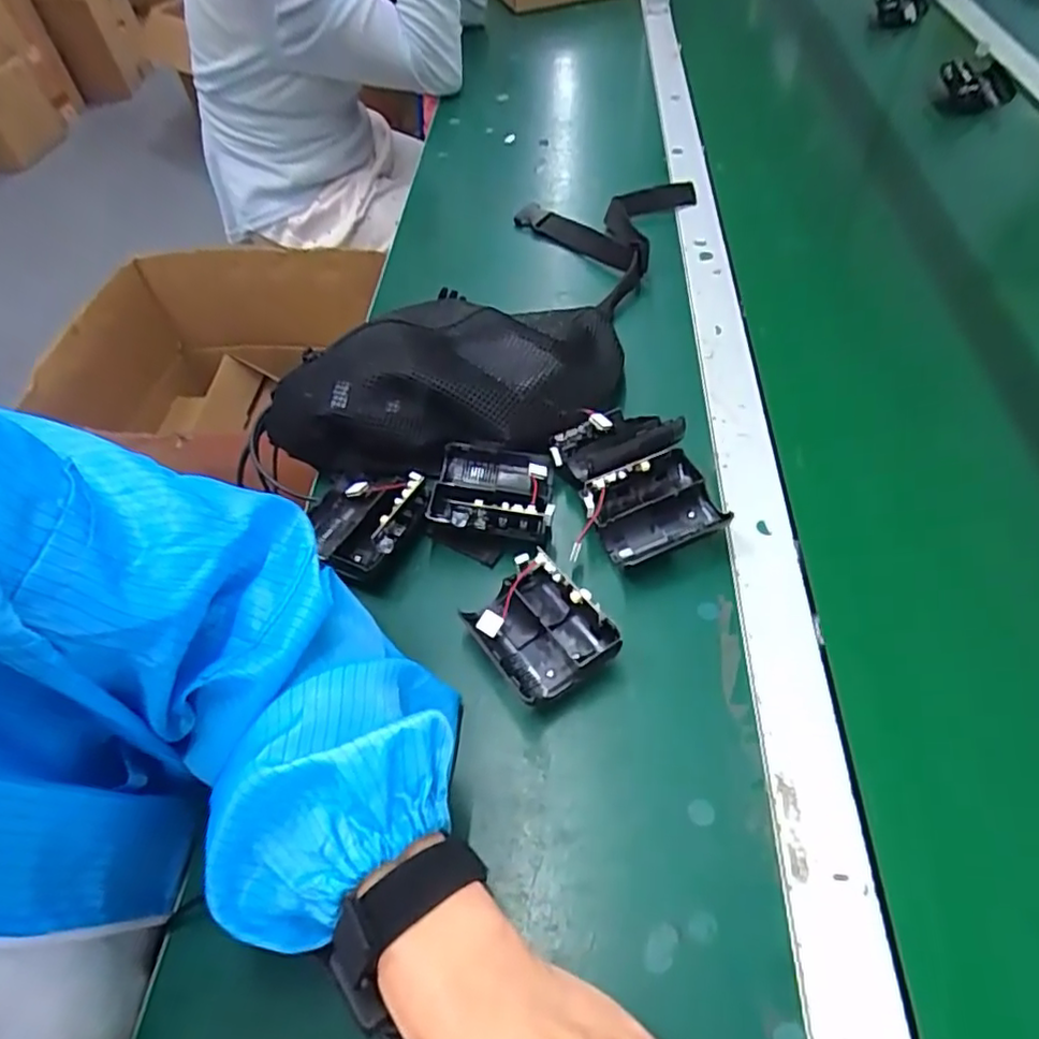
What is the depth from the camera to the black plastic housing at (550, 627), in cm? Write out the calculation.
Edge pixels: (518, 555), (603, 662)
Physical size across the view ≈ 8.1 cm
Apparent size = √((603 − 518)² + (662 − 555)²) = 137 px
Focal length ≈ 670 px
Depth = focal length × physical size ÷ apparent size = 670 × 8.1 ÷ 137 = 39.6 cm
